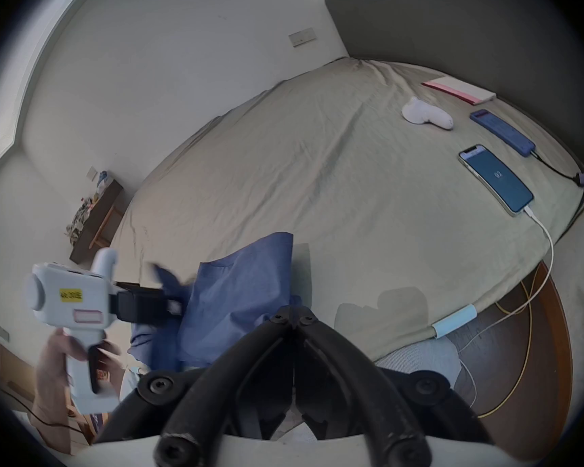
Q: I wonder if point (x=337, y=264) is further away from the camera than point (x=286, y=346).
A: Yes
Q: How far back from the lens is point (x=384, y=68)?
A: ~55.9 cm
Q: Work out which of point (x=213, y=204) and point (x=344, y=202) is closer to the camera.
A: Point (x=344, y=202)
